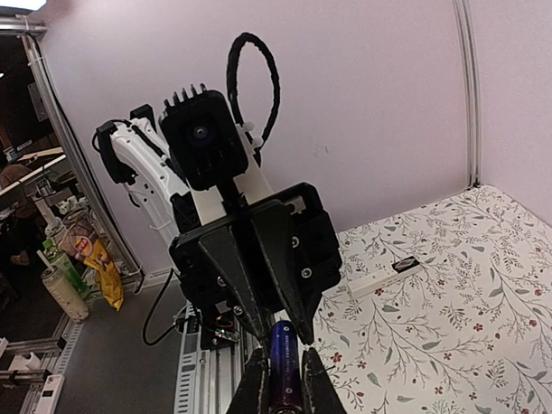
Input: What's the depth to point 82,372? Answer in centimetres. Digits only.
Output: 54.0
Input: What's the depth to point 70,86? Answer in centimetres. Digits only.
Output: 57.0
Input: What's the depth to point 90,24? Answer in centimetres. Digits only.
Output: 51.6
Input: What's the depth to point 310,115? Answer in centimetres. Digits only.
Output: 68.4
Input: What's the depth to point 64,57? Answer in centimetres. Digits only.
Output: 53.6
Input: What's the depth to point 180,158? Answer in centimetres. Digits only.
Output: 15.5
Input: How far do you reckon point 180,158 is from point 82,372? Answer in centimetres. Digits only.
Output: 68.3
